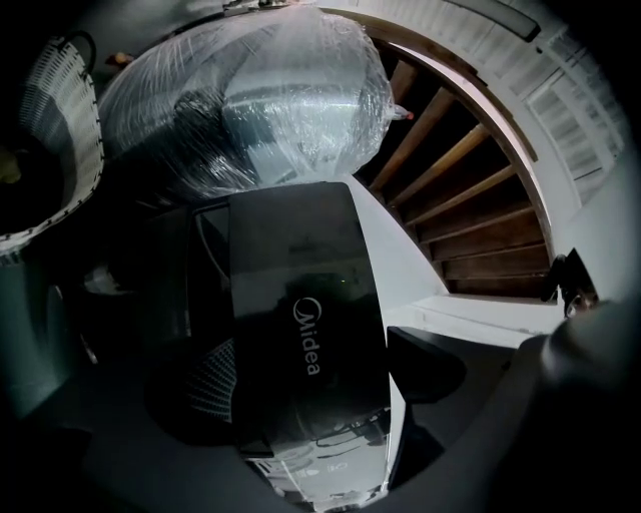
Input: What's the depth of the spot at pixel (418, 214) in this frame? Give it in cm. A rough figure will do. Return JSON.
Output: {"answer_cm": 127}
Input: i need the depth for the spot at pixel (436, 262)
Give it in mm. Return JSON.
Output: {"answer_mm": 1456}
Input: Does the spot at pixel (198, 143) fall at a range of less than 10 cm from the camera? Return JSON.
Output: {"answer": false}
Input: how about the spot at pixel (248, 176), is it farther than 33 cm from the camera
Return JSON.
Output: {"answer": true}
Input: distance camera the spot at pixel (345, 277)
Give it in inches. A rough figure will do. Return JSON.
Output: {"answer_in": 4}
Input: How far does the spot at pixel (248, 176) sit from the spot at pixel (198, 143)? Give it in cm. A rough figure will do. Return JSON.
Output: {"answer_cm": 20}
